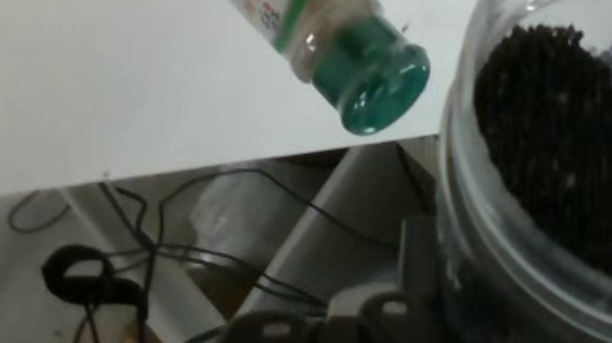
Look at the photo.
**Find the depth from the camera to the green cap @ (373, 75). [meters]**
0.313 meters, roughly.

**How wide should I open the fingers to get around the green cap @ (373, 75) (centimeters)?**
roughly 3.4 centimeters

